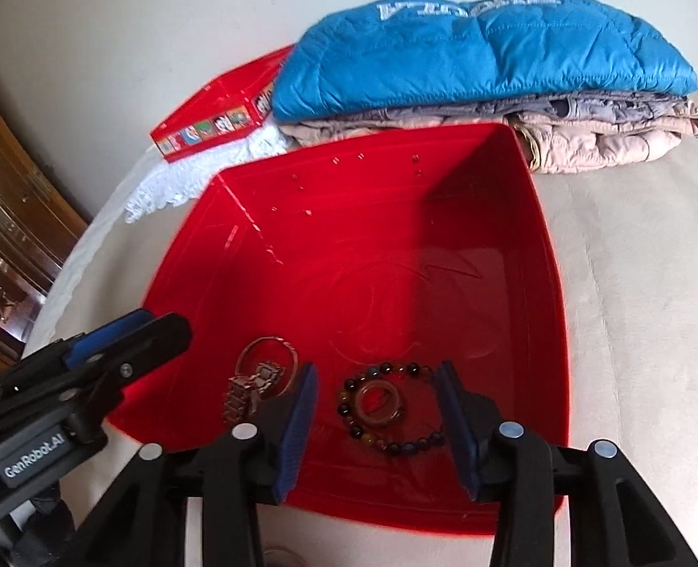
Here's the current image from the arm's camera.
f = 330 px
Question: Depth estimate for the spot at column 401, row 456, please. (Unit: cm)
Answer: 15.8

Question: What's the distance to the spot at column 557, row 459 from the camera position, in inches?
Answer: 2.5

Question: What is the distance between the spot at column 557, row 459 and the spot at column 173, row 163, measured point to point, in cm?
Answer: 56.9

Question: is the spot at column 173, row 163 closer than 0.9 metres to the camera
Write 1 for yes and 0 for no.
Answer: 1

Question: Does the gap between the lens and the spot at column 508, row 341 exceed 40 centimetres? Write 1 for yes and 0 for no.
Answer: 0

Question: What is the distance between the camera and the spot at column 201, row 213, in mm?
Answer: 255

